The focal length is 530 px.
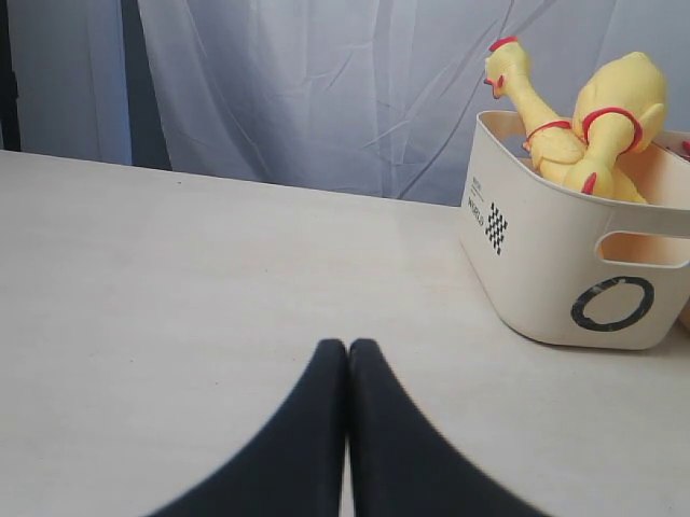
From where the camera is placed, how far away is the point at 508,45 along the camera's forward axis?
62.6 centimetres

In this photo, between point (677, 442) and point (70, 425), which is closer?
point (70, 425)

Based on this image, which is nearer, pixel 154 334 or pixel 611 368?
pixel 154 334

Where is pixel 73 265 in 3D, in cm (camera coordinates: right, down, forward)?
(-24.4, 2.8, 48.3)

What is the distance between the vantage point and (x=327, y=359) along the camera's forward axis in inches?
4.06

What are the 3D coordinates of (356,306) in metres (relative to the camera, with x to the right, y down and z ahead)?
(0.011, 0.065, 0.480)

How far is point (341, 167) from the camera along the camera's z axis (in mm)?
868

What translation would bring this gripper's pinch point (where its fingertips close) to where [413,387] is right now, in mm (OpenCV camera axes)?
(51, 83, 281)

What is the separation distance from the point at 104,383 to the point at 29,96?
0.782m

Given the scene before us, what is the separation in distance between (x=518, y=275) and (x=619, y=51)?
471 millimetres

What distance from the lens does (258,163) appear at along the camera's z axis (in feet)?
3.011

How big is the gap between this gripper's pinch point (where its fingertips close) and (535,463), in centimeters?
29.1

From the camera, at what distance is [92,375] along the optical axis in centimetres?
37.1

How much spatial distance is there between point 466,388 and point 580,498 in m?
0.102

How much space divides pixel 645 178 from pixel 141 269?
0.504 m

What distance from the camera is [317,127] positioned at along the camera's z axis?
0.841 metres

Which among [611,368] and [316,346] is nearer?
[316,346]

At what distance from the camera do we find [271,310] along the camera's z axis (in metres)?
0.460

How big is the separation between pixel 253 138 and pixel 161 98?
0.181 m

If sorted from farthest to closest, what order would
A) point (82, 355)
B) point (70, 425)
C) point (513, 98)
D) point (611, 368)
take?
point (513, 98)
point (611, 368)
point (82, 355)
point (70, 425)

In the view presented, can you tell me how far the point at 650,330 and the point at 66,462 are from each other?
17.66 inches

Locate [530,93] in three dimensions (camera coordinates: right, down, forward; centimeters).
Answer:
(20.7, -15.7, 59.2)

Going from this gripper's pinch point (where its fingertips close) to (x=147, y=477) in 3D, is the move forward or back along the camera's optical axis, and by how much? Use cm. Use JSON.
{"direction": "forward", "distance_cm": 18.9}

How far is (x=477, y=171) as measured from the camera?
21.65 inches

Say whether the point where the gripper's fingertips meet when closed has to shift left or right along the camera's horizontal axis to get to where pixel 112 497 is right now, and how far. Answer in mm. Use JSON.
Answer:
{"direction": "left", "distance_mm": 129}

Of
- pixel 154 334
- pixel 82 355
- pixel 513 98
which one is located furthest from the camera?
pixel 513 98

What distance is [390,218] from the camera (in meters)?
0.655
